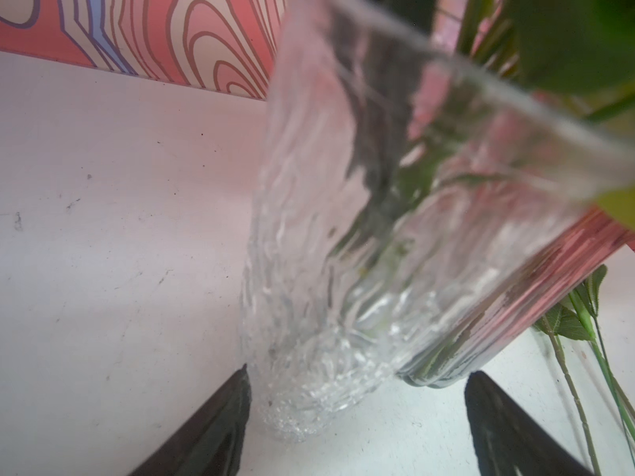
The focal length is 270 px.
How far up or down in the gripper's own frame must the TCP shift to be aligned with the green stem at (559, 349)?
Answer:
down 13.4 centimetres
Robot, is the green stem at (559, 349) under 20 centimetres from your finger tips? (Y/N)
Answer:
N
